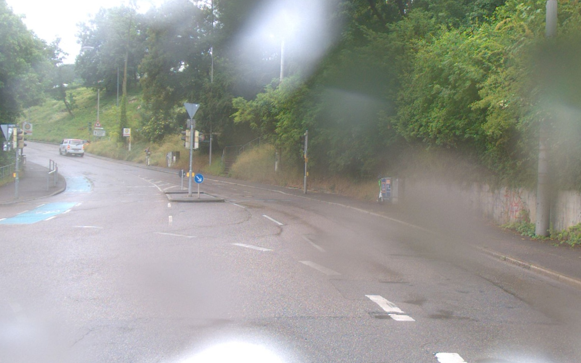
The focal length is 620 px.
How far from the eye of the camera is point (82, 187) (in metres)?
36.0

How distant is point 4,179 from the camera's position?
34628mm

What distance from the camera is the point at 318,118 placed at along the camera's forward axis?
35730 mm

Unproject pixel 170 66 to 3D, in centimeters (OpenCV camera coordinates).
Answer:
(-1029, -940, 5336)

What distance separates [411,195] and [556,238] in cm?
1138

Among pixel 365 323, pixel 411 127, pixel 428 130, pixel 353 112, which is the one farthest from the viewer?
pixel 353 112

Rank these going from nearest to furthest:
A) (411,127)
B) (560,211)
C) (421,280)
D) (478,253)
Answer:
(421,280), (478,253), (560,211), (411,127)

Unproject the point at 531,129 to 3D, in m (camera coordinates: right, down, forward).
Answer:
(6.27, -1.30, 16.07)

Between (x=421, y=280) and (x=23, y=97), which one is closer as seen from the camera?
(x=421, y=280)

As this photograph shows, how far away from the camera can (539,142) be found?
1593 cm

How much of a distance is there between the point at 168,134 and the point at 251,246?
5651cm

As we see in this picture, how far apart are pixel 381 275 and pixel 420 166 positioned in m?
15.2

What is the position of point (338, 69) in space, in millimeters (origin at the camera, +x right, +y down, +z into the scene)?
(2128, -4690, 27343)

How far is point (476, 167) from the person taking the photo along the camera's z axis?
65.1ft

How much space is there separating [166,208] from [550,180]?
14.3 metres

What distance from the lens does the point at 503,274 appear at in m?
10.4

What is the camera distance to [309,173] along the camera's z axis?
33683 mm

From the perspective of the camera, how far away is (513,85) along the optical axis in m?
16.3

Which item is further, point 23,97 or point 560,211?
point 23,97

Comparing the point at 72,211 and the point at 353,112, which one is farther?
the point at 353,112

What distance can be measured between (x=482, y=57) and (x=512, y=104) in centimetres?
435

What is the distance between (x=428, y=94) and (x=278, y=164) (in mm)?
22509

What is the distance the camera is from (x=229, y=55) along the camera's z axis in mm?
59289
